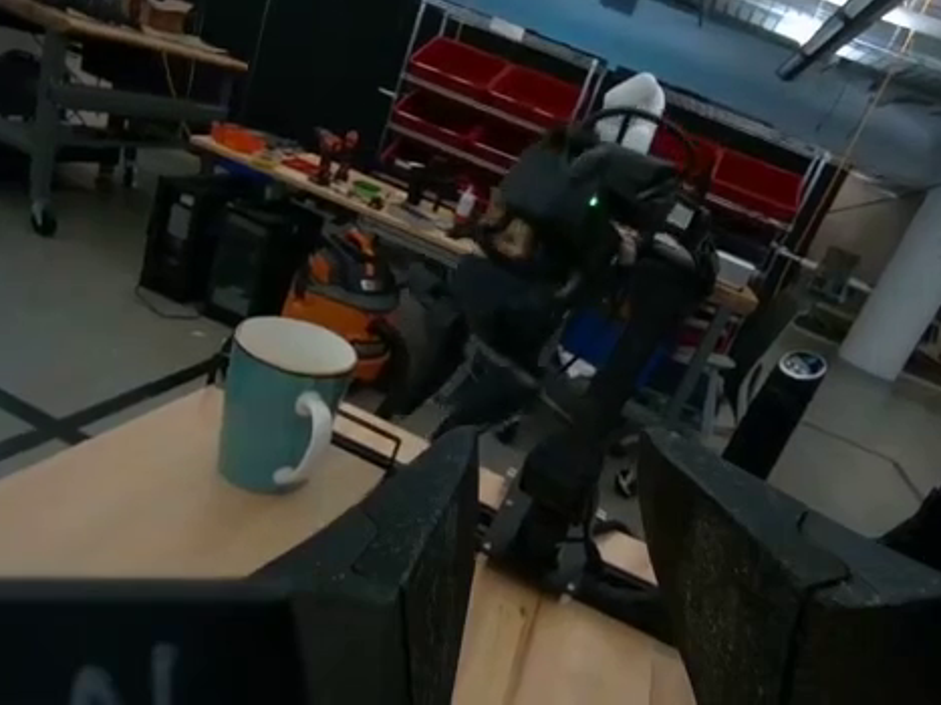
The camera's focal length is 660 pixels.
Question: What's the distance to the teal mug at pixel 293,361 from the camera position in mm? Use a full sentence.
Answer: Relative to the camera, the teal mug at pixel 293,361 sits at a depth of 486 millimetres.

Question: How much do the fingers need to go left or right to get in line with the teal mug at pixel 293,361 in mm? Use a full sentence.
Answer: The arm's lateral step to align the jaws with the teal mug at pixel 293,361 is 173 millimetres to the left.

